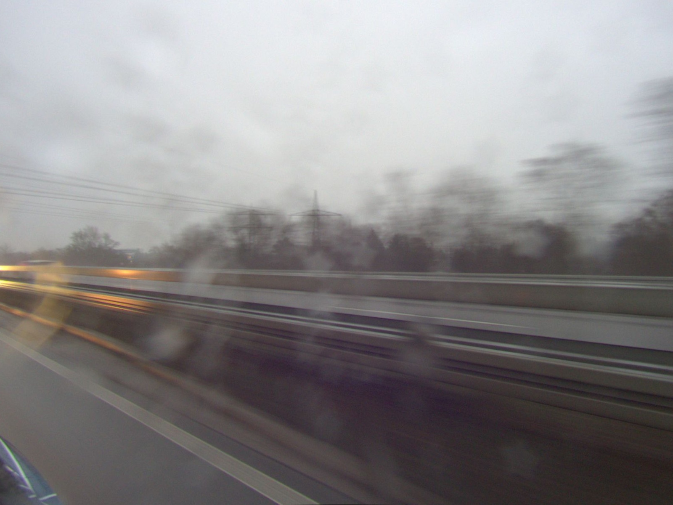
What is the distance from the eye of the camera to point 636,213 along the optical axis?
1689 centimetres

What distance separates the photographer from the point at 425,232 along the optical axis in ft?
84.7

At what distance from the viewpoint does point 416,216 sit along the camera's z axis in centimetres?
2309

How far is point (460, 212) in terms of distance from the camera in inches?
880

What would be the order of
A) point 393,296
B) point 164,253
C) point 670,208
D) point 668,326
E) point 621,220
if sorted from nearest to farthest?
point 668,326
point 393,296
point 670,208
point 621,220
point 164,253

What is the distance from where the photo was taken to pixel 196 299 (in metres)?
7.68

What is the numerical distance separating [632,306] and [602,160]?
2138 centimetres

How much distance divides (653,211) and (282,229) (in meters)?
25.9

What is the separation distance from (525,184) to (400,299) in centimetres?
1930

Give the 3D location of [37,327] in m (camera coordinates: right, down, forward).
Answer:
(-6.68, 1.63, 9.56)

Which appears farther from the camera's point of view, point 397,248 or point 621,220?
point 397,248

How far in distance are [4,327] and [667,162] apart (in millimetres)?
23759

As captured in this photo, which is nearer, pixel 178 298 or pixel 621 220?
pixel 178 298

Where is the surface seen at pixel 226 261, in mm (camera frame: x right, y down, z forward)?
(-9326, 718, 36020)

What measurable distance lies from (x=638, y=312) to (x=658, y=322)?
0.50 feet

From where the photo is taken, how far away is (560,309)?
2990 mm

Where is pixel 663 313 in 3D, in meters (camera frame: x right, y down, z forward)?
(2.04, 0.37, 2.57)

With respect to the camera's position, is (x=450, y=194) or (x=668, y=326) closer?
(x=668, y=326)

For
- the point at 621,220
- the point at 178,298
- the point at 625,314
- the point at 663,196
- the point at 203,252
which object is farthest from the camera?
the point at 203,252

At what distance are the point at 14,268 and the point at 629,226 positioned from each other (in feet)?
79.4

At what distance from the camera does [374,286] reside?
4202 mm

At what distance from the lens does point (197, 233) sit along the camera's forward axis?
142ft

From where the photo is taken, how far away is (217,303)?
14.6 metres
